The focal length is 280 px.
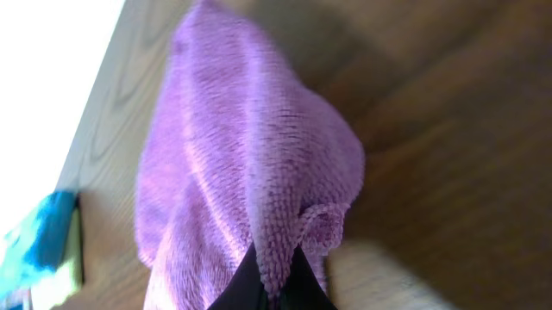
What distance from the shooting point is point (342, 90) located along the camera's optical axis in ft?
0.420

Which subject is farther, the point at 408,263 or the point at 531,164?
the point at 408,263

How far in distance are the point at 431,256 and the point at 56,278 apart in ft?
1.524

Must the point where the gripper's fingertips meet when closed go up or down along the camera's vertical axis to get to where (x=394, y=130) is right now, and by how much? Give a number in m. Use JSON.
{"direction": "up", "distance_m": 0.044}

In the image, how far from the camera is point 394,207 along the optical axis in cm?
11.0

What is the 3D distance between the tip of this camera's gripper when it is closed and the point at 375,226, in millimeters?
47

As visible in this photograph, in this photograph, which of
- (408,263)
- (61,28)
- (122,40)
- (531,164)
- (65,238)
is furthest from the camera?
(65,238)

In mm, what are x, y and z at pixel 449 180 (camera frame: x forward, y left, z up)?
(97, -62, -9)

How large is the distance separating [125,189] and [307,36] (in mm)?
256

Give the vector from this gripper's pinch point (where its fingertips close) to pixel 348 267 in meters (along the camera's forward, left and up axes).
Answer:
(0.027, -0.033, -0.015)

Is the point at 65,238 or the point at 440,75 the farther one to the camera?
the point at 65,238

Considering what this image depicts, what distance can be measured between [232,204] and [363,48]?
0.088 m

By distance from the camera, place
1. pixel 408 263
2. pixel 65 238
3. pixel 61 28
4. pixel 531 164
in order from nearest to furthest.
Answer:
pixel 531 164 → pixel 408 263 → pixel 61 28 → pixel 65 238

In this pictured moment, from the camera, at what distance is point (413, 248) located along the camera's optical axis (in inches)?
4.10

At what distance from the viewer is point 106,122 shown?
35.8 centimetres

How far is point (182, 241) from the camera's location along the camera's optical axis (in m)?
0.138

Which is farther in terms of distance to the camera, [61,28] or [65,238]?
[65,238]

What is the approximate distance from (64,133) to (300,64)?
20.26 inches

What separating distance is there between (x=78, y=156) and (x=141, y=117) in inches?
9.86

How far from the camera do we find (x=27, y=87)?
0.405 metres

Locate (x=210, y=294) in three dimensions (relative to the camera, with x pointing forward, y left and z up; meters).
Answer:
(0.128, 0.029, -0.064)

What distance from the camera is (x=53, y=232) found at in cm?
37.8

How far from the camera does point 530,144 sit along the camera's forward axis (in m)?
0.084

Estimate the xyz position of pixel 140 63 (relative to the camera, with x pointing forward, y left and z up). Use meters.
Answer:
(0.293, 0.140, 0.095)

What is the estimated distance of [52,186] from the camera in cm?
58.6

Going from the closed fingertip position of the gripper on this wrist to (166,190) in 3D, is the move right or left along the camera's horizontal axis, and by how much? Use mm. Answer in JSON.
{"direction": "left", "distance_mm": 65}
